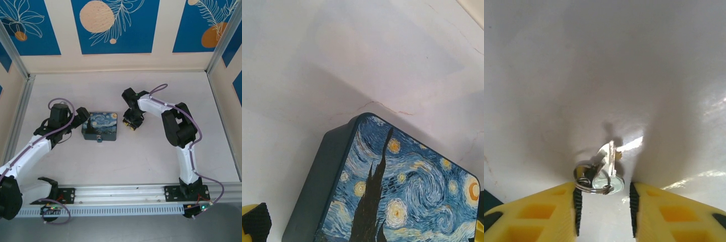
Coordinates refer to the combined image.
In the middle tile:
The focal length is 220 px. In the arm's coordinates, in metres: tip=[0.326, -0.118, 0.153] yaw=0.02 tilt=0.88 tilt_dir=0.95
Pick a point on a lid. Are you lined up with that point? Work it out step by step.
Lid: at (428, 189)
Where the gripper would land if lowered vertically: (315, 202)
Gap right in the picture: about 0.102 m
Gap up in the picture: about 0.006 m
Picture right, in the arm's axes = (cos(yaw), sin(yaw)) = (cos(0.02), sin(0.02)) = (1.000, 0.020)
Picture up, in the arm's axes = (-sin(yaw), cos(yaw)) = (-0.020, 1.000)
Move = gap right * picture right + gap up * picture up = 0.102 * (1.000, 0.020) + 0.006 * (-0.020, 1.000) = (0.102, 0.008) m
New position = tip + move = (0.326, -0.118) + (0.102, 0.008) = (0.428, -0.110) m
Length of the move = sqrt(0.102^2 + 0.008^2) = 0.102 m
Lined up (within 0.02 m)? 0.102 >= 0.02, so no
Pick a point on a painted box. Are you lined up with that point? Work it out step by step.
Painted box: at (405, 206)
Where the gripper would land if lowered vertically: (315, 202)
Gap right in the picture: about 0.075 m
Gap up in the picture: about -0.006 m
Picture right, in the arm's axes = (cos(yaw), sin(yaw)) = (cos(0.02), sin(0.02)) = (1.000, 0.020)
Picture up, in the arm's axes = (-sin(yaw), cos(yaw)) = (-0.020, 1.000)
Move = gap right * picture right + gap up * picture up = 0.075 * (1.000, 0.020) + (-0.006) * (-0.020, 1.000) = (0.075, -0.005) m
New position = tip + move = (0.326, -0.118) + (0.075, -0.005) = (0.401, -0.123) m
Length of the move = sqrt(0.075^2 + (-0.005)^2) = 0.075 m
Lined up (within 0.02 m)? 0.075 >= 0.02, so no
